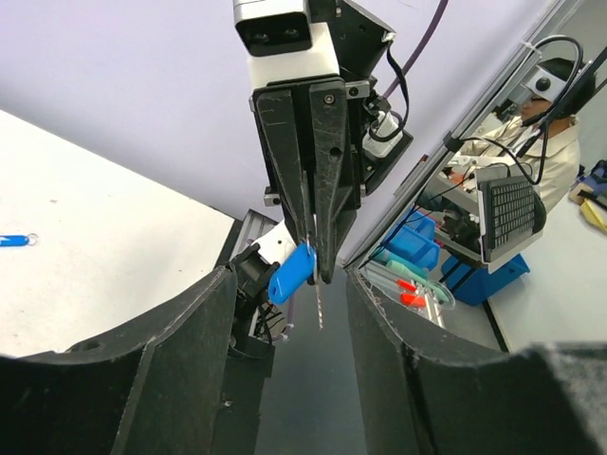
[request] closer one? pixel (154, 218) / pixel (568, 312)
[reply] Pixel (154, 218)
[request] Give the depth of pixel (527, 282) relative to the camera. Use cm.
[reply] 260.4cm
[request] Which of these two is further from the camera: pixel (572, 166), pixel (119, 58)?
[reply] Pixel (572, 166)
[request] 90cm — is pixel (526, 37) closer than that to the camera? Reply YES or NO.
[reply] YES
